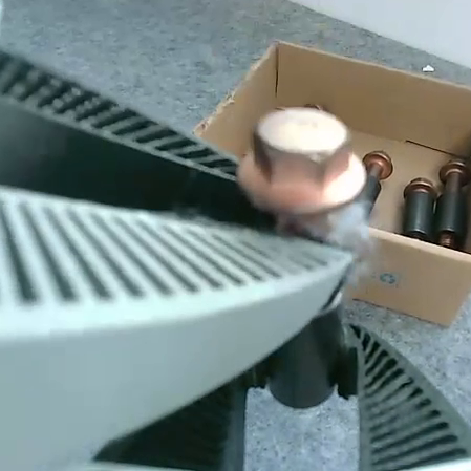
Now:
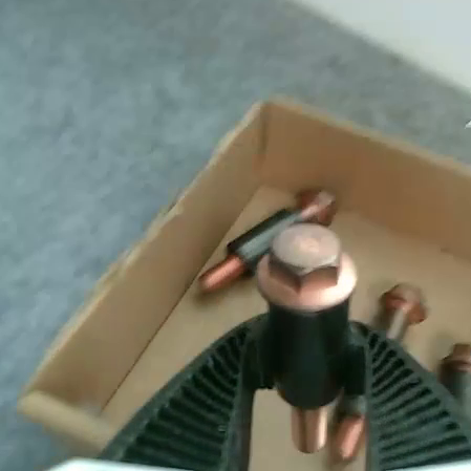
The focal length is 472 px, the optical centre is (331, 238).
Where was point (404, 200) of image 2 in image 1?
[374, 104]
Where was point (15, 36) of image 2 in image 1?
[88, 33]
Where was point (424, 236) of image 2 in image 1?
[391, 131]
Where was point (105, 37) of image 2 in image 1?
[152, 30]
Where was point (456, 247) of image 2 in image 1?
[414, 135]
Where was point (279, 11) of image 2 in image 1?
[276, 6]
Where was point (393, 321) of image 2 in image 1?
[372, 171]
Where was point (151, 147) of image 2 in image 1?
[198, 94]
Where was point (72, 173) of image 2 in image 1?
[149, 110]
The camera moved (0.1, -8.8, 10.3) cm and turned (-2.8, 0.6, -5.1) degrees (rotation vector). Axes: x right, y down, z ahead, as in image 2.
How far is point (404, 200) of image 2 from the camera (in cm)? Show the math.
Same point in image 1: (374, 104)
Lens distortion: small
Corrected for the turn = (374, 104) rotated by (2.8, -0.6, 5.1) degrees = (383, 83)
Shift in y = 83 - 200 = -117 px
Pixels from centre = 83 - 238 = -155 px
Depth = (focal length * move down - pixels from centre * move ahead) / shift = (472 * (-8.8) - (-155) * 10.3) / (-117) = (-4153.6 - (-1596.5)) / (-117) = -2557.1 / (-117) = 21.9 cm
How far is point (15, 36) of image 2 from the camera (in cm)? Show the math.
Same point in image 1: (88, 33)
Lens distortion: small
Corrected for the turn = (88, 33) rotated by (2.8, -0.6, 5.1) degrees = (97, -18)
Shift in x = 97 - 15 = 82 px
Pixels from centre = 97 - 331 = -234 px
Depth = (focal length * move right - pixels from centre * move ahead) / shift = (472 * 0.1 - (-234) * 10.3) / 82 = (47.2 - (-2410.2)) / 82 = 2457.4 / 82 = 30.0 cm
